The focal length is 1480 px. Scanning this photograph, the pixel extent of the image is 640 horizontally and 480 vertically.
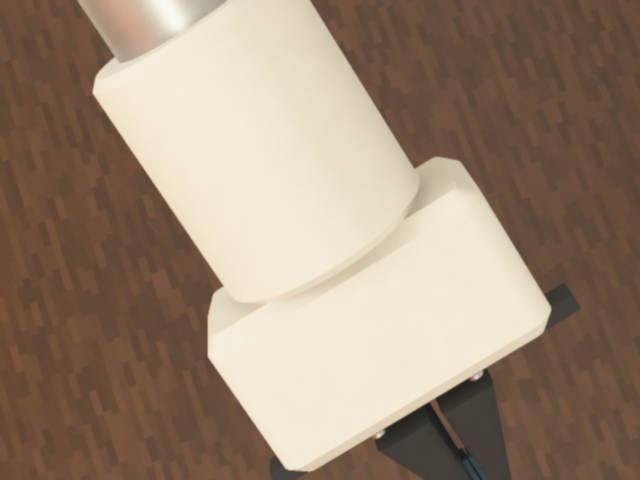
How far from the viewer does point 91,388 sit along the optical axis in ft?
5.06

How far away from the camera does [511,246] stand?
429mm

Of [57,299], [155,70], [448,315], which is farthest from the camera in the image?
[57,299]

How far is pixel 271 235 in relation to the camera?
411 mm

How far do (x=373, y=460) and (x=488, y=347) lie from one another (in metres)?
1.11

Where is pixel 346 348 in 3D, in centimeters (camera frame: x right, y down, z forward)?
(0.8, 3.1, 42.9)

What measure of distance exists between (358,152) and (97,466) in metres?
1.17

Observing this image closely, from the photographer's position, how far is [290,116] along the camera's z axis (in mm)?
403

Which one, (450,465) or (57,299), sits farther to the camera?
(57,299)

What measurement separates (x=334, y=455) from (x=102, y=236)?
45.84 inches

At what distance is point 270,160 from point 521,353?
1177 mm

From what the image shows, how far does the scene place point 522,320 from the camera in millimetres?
430

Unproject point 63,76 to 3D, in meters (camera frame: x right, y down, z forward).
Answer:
(-0.280, -0.179, 1.622)

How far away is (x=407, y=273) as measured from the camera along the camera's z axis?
1.391 feet

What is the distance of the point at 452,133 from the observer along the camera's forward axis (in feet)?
5.27

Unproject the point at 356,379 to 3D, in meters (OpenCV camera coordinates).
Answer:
(0.011, 0.041, 0.432)

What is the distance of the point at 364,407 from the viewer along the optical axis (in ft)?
1.43

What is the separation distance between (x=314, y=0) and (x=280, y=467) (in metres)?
1.23

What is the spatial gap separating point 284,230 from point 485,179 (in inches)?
47.24

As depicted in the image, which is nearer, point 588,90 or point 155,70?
point 155,70

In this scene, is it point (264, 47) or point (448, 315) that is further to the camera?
point (448, 315)

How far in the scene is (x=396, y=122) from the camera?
160.8 centimetres

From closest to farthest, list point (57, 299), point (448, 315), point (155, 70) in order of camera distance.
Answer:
point (155, 70)
point (448, 315)
point (57, 299)
